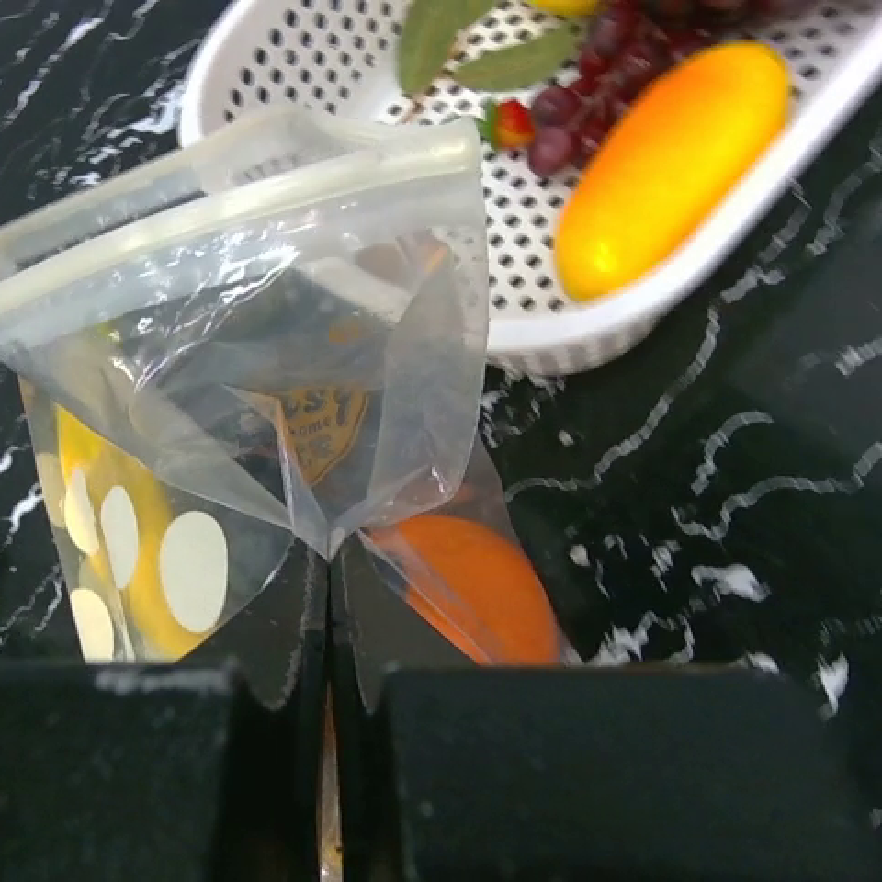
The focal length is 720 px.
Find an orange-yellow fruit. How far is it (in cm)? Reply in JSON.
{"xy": [702, 124], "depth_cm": 25.0}
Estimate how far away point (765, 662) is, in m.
0.249
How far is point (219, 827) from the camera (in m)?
0.036
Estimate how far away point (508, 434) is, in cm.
30.7
